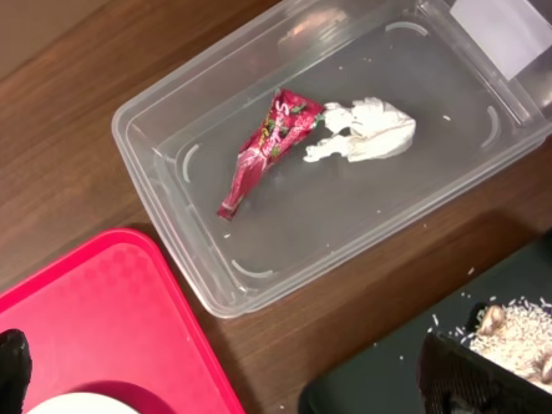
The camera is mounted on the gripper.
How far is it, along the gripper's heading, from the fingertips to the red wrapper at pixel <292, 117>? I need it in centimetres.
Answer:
approx. 30.0 centimetres
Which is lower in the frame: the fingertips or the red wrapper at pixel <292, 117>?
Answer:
the fingertips
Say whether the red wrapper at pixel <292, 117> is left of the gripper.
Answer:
no
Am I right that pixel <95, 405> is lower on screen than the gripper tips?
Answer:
yes
